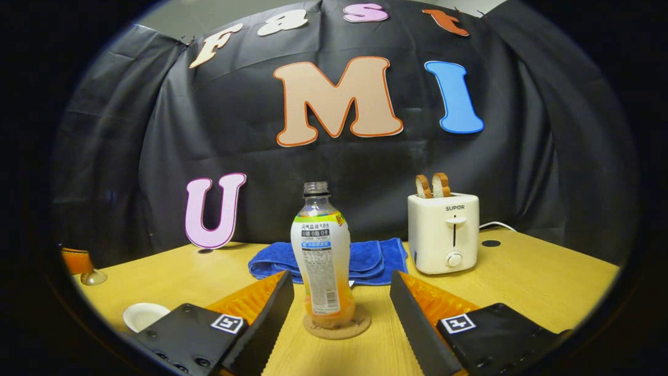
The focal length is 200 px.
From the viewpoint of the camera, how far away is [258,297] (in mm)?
97

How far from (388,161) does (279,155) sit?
13.13 inches

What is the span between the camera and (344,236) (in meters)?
0.199

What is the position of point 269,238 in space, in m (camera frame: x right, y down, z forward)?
(-0.228, 0.199, 0.640)

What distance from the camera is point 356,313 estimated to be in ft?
0.782

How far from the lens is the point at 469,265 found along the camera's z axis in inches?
11.31

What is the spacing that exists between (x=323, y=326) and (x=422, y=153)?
1.743 feet

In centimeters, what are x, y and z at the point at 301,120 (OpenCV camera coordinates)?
(-10.2, -23.5, 56.5)

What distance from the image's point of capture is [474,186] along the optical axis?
49.0cm

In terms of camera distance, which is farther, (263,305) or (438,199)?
(438,199)

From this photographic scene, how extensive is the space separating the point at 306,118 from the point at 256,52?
44.9cm

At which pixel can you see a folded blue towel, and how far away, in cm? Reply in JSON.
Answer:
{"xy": [363, 258], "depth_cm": 41.3}

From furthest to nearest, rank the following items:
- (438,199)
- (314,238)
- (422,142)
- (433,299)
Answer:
1. (422,142)
2. (438,199)
3. (314,238)
4. (433,299)

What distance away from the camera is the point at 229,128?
23.76 inches

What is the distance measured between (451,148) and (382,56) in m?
0.415

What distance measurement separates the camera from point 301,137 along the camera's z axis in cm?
57.2

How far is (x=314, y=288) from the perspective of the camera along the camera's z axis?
0.639 ft

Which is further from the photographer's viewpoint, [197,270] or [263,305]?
[197,270]

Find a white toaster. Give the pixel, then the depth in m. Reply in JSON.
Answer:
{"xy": [444, 233], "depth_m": 0.299}
